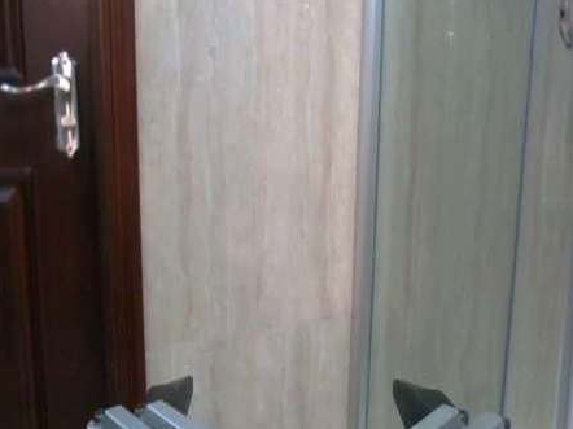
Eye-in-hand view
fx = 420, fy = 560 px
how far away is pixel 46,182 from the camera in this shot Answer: Depth: 0.778 m.
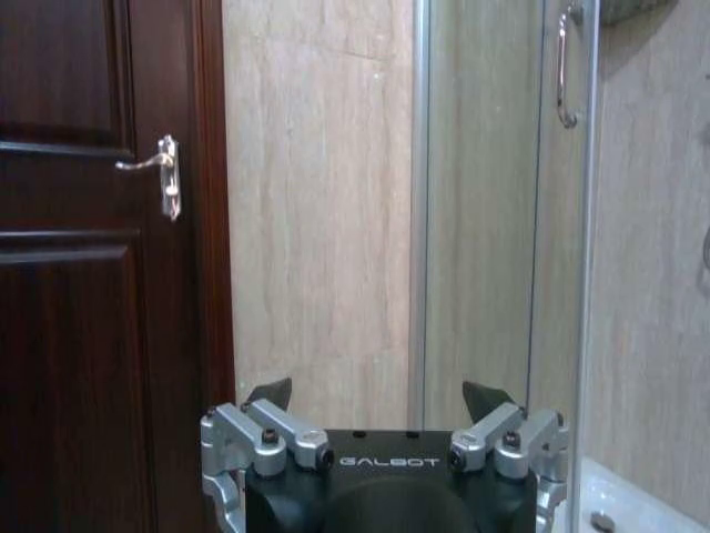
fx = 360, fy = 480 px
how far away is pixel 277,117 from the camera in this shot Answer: Depth: 0.836 m.
